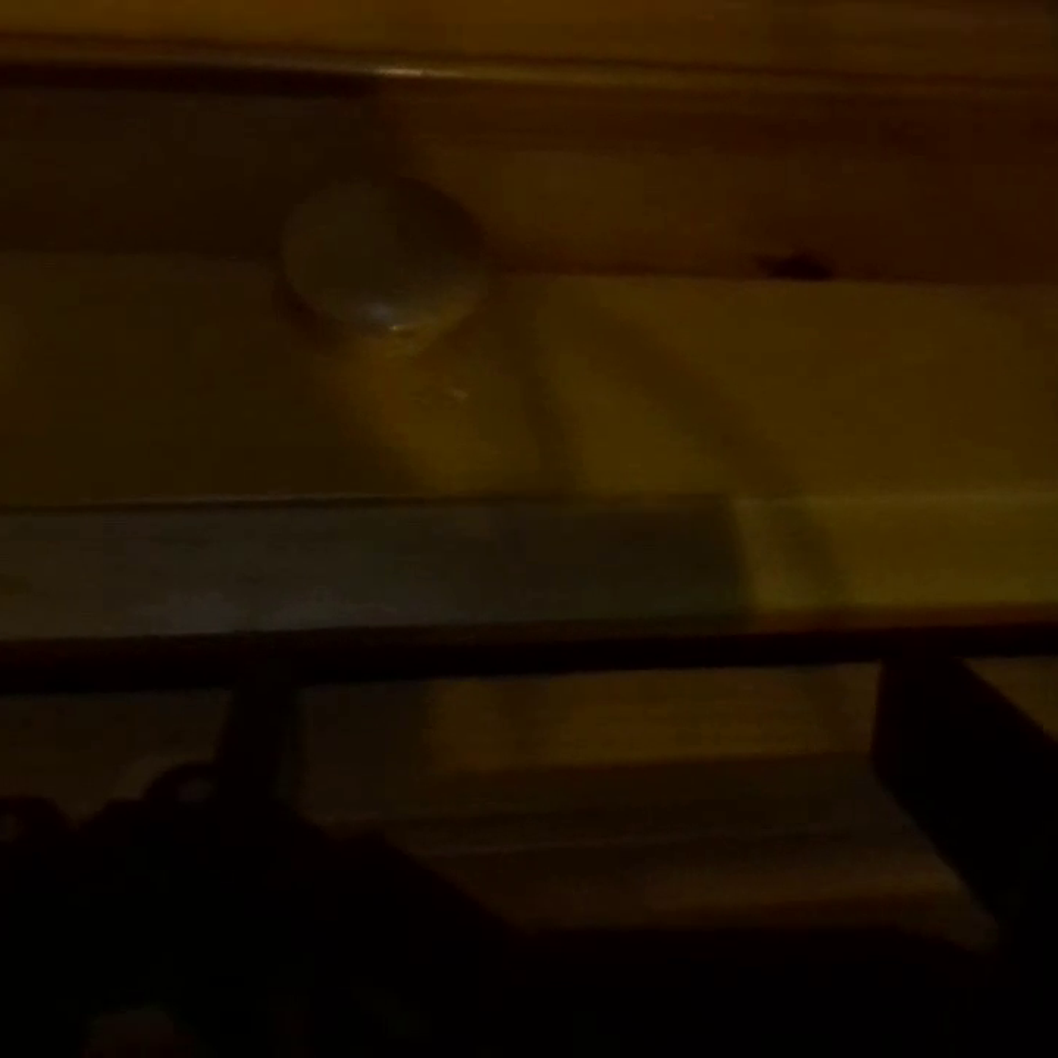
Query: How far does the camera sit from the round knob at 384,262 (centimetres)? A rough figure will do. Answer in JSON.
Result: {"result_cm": 23}
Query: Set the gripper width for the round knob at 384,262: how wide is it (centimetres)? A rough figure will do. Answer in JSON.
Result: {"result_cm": 5}
